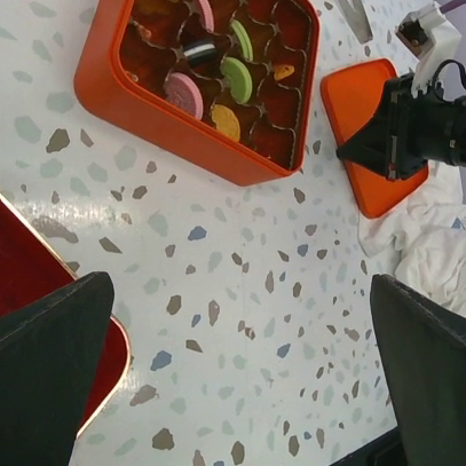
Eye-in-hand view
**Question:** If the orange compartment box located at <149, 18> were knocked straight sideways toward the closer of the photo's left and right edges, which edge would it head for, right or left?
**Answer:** left

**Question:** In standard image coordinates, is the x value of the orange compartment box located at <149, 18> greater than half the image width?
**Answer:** no

